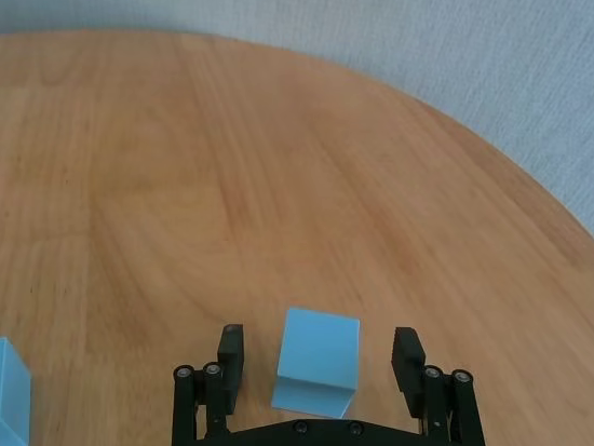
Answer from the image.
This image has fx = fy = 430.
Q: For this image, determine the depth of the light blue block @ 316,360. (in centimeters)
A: Approx. 16 centimeters
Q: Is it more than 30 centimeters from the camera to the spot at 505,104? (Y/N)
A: Y
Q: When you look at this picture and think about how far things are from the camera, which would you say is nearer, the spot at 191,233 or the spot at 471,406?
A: The spot at 471,406
